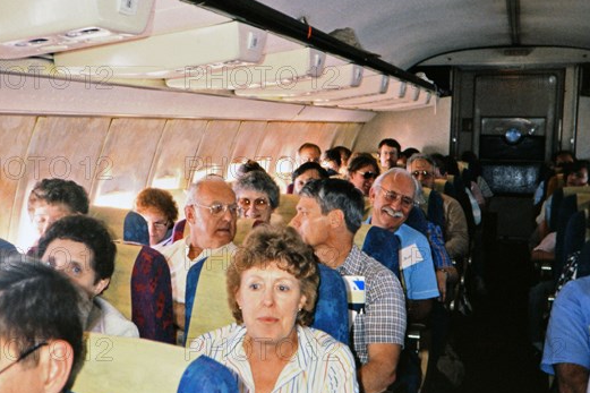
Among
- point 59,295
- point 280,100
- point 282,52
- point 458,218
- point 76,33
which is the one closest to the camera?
point 59,295

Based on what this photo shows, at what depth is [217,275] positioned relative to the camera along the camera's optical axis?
3.24 metres

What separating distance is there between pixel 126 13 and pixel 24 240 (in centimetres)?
337

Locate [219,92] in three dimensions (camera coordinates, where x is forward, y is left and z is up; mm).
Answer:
(6649, 683, 938)

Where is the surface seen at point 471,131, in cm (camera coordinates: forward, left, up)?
(1493, -357, 131)

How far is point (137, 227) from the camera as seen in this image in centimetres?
445

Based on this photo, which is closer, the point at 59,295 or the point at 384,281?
the point at 59,295

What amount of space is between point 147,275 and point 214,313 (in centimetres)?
35

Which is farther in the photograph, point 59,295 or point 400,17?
point 400,17

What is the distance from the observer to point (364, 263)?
379cm

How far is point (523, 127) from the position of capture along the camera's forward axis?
1446cm

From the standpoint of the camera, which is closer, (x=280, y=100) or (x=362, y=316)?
(x=362, y=316)

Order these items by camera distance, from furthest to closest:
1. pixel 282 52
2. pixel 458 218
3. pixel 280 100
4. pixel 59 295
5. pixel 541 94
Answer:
1. pixel 541 94
2. pixel 280 100
3. pixel 458 218
4. pixel 282 52
5. pixel 59 295

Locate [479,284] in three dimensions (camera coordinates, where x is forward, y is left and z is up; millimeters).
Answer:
(8721, -2182, -1044)

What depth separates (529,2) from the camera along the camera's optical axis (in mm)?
8397

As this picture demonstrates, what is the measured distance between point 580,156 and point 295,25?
1178 centimetres

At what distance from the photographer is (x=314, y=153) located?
9690 millimetres

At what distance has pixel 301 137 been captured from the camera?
458 inches

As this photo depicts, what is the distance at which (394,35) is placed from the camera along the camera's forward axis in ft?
30.4

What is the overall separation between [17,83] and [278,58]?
157 cm

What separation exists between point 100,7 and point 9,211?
3.22 m

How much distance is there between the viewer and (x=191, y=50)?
369cm

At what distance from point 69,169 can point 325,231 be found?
2.62 m
